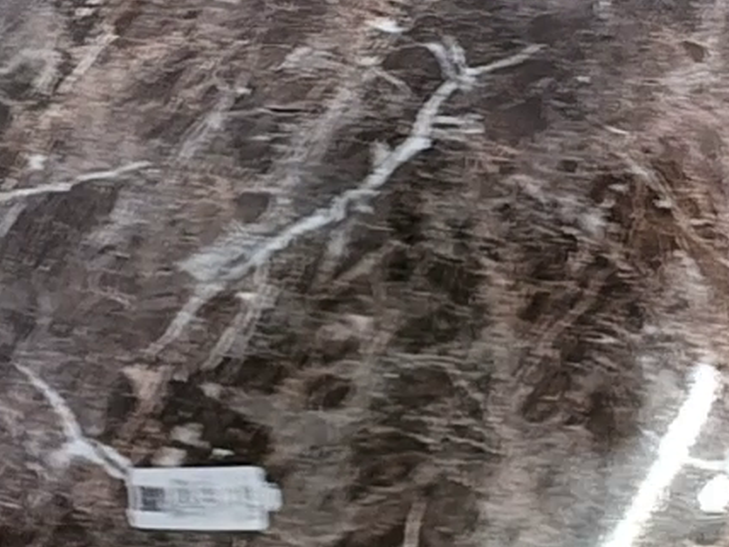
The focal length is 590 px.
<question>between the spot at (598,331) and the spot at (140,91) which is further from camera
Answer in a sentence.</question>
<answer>Measured from the camera, the farther of the spot at (598,331) and the spot at (140,91) is the spot at (140,91).</answer>
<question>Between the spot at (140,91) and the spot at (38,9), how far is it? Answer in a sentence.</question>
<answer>The vector from the spot at (38,9) to the spot at (140,91) has a length of 11 cm.</answer>
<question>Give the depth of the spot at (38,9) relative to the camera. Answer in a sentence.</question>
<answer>The camera sees the spot at (38,9) at a depth of 29 cm.</answer>
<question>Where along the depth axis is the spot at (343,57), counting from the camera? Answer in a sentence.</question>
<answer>Looking through the camera, the spot at (343,57) is about 27 cm away.</answer>
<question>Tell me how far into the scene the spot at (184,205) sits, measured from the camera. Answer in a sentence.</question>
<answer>The spot at (184,205) has a depth from the camera of 25 cm.</answer>
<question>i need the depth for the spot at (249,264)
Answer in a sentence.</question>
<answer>The camera is separated from the spot at (249,264) by 24 cm.</answer>
